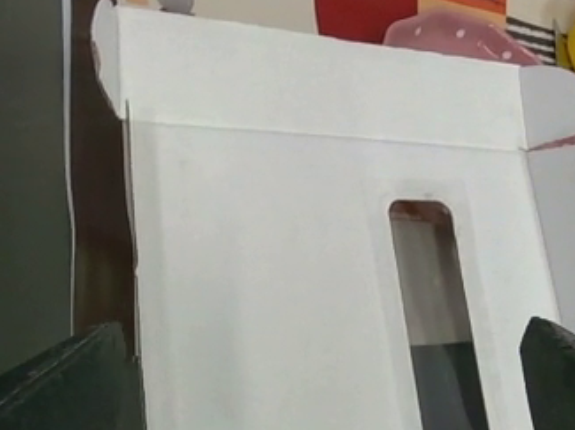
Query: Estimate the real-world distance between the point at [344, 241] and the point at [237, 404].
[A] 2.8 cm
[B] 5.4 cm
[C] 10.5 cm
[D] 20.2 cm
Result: C
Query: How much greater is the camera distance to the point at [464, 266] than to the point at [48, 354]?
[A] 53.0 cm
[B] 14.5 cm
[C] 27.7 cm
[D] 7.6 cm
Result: C
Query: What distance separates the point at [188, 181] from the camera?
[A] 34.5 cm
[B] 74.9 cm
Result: A
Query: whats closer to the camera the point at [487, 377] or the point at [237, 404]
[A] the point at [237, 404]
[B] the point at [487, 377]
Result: A
